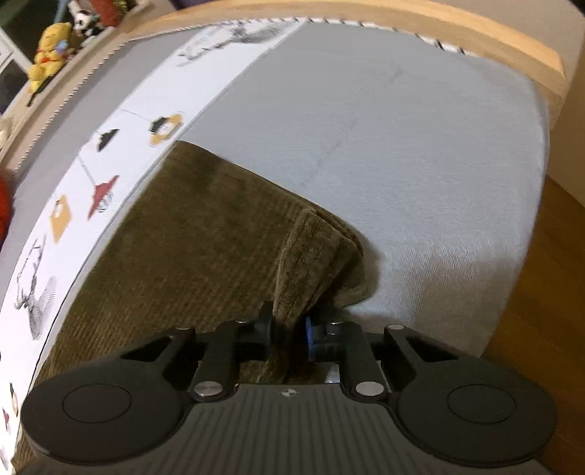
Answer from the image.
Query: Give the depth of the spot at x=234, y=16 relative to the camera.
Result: roughly 17.1 inches
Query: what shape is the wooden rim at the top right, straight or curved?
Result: It bends round in a smooth rounded corner.
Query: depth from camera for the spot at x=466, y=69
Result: roughly 8.4 inches
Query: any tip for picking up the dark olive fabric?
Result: pinch the raised fold, lift slowly
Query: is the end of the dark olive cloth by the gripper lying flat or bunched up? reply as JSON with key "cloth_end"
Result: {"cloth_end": "bunched up"}
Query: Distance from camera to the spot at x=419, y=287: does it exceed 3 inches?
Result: yes
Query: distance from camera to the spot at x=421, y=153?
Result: roughly 7.6 inches
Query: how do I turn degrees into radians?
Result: Multiply the degrees by pi and divide by 180.
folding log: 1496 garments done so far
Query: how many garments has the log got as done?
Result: 1496 garments
